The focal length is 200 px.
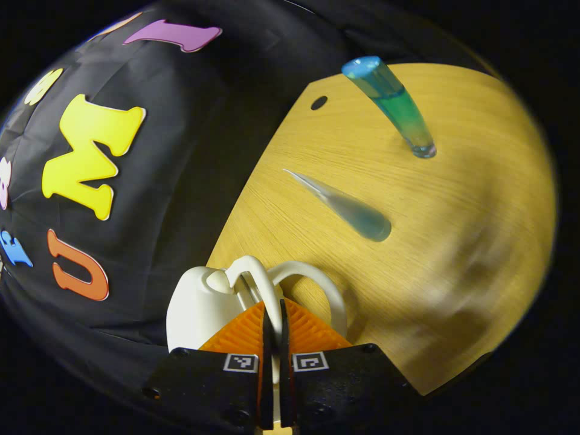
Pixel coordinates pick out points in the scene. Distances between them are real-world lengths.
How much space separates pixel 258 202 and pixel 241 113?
27.8 cm

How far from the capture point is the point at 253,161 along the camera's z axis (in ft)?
1.703

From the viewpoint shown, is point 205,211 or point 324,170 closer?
point 324,170

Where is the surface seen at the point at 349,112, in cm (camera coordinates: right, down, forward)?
(11.9, -22.9, 30.8)

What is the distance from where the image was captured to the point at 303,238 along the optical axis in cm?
28.4

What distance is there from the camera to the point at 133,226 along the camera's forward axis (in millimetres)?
385

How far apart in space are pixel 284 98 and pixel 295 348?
613 millimetres

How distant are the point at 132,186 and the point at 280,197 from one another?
0.362m

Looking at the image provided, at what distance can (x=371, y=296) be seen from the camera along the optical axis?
172mm

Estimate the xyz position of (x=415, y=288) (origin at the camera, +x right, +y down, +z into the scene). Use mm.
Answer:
(119, 74, 140)

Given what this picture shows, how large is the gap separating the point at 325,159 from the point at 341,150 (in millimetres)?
33

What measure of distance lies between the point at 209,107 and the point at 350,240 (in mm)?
450

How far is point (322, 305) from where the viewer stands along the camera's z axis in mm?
205

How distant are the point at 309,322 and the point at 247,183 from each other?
492 mm

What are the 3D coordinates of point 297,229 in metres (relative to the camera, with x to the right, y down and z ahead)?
(0.012, 0.021, 0.303)

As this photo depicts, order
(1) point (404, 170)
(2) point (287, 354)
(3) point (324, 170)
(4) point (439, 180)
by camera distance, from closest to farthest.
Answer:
1. (2) point (287, 354)
2. (4) point (439, 180)
3. (1) point (404, 170)
4. (3) point (324, 170)

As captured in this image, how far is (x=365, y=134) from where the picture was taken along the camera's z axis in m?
0.263

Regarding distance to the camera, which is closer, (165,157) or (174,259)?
(165,157)

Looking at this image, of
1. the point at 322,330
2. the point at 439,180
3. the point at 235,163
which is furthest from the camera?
the point at 235,163

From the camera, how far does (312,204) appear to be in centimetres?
29.9

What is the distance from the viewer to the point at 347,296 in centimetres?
19.3

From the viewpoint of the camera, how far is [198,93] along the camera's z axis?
0.324 metres
